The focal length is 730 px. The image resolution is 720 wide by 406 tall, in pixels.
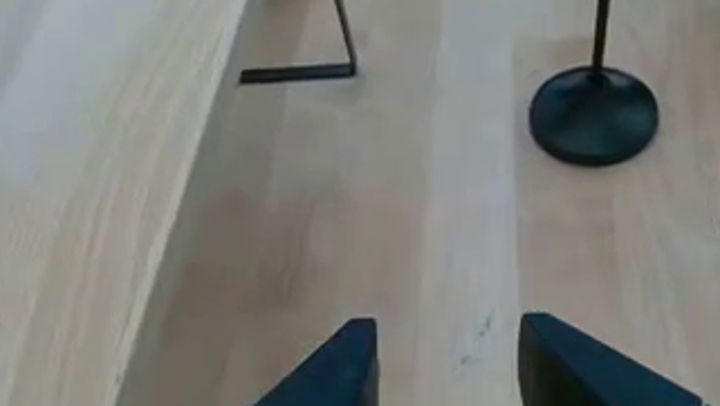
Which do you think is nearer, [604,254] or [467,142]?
[604,254]

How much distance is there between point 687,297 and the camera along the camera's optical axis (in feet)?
1.086

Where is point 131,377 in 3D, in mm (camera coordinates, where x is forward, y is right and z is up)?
(197, -62, -47)

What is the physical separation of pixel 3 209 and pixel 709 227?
30.9 centimetres

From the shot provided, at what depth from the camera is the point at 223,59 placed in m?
0.265

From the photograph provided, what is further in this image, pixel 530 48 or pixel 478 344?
pixel 530 48

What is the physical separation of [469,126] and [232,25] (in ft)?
0.599

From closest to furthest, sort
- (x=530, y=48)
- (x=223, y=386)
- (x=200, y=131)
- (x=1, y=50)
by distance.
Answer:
1. (x=200, y=131)
2. (x=1, y=50)
3. (x=223, y=386)
4. (x=530, y=48)

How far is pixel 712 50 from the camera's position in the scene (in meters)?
0.418

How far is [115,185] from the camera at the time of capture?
23.7 cm

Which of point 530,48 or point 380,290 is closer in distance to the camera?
point 380,290

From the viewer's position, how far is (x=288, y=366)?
35.0 centimetres

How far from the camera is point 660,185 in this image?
370 mm

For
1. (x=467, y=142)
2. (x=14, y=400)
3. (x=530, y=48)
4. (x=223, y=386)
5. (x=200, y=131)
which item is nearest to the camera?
(x=14, y=400)

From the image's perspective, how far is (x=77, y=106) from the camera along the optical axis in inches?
10.40

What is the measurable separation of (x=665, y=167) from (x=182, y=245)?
0.263m

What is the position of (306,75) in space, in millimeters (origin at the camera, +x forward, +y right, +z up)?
(470, -34, 82)

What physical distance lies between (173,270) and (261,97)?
262 millimetres

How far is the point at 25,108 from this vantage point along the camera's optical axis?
0.270 m

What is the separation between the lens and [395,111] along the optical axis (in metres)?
0.437

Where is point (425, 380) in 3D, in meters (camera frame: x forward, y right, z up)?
(0.332, 0.030, -0.082)

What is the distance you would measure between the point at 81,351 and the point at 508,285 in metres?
0.213

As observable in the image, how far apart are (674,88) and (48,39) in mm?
322
